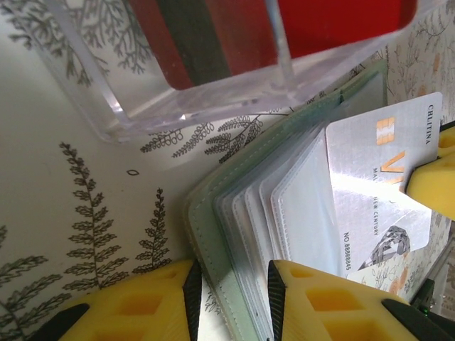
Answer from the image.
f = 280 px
### In this wrist-cam shot, is the card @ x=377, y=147 on the left or the right side of the fingers? Reply in plain English.
Hmm, right.

### Which one, up or down in the camera frame, makes the tool point straight at the card? Reply in plain English.
Shift up, then it points at the card.

### how far in front of the tool tip is the card, along the approach
A rough figure will do. Reply in plain English.
Looks like 4 centimeters.

